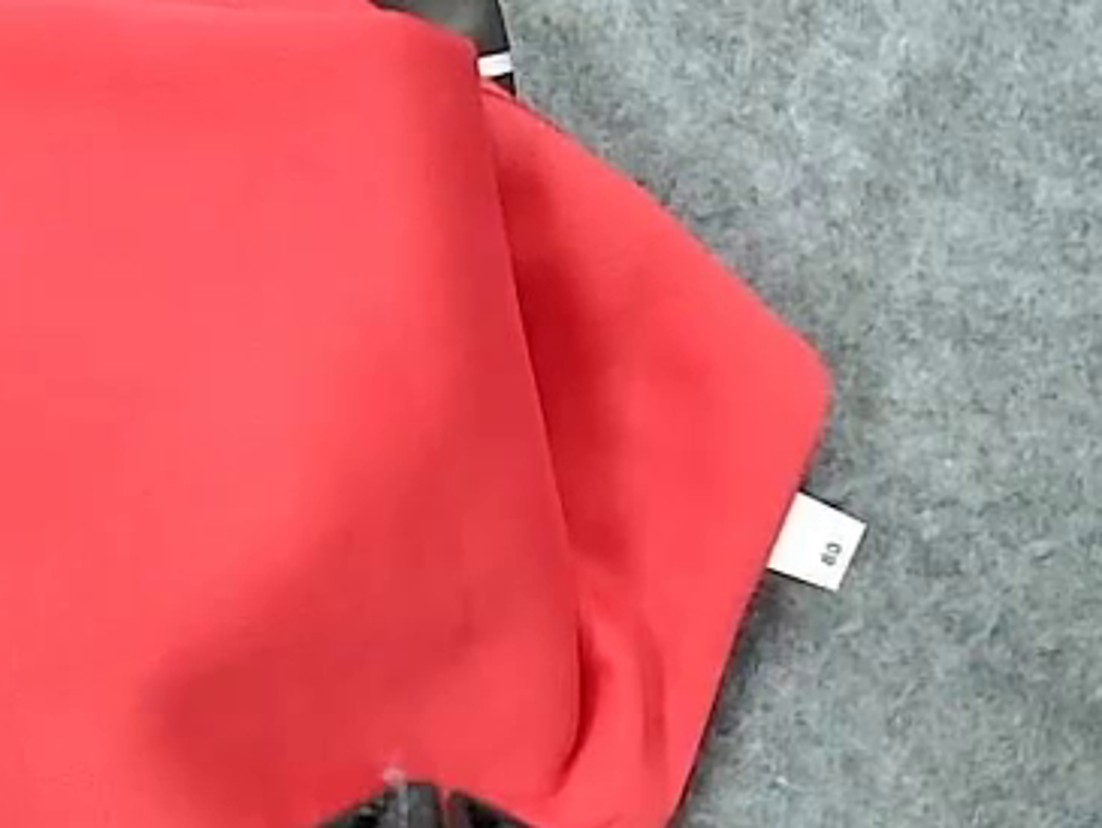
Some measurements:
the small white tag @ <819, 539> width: 14 mm
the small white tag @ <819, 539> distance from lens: 258 mm
